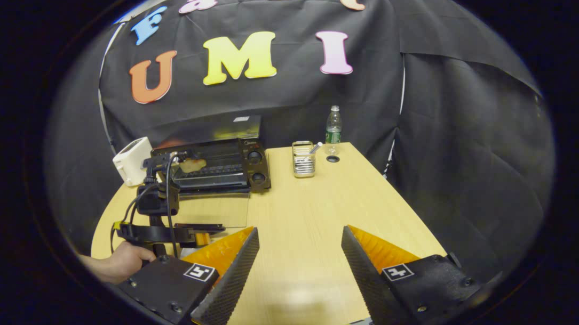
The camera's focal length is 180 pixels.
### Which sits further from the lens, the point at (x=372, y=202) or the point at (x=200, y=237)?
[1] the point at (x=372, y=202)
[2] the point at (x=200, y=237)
1

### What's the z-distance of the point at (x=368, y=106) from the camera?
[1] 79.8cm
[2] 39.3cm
1

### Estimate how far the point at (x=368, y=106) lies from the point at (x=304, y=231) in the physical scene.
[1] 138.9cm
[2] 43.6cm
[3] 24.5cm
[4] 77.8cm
4

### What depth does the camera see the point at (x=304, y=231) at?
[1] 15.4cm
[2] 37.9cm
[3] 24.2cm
2

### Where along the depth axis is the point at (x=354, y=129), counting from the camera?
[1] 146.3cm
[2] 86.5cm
2

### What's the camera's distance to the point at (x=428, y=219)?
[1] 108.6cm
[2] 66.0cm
2

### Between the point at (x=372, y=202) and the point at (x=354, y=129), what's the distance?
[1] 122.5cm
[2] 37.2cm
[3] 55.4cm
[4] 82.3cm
3

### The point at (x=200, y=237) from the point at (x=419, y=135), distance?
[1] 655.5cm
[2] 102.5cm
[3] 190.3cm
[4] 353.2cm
2

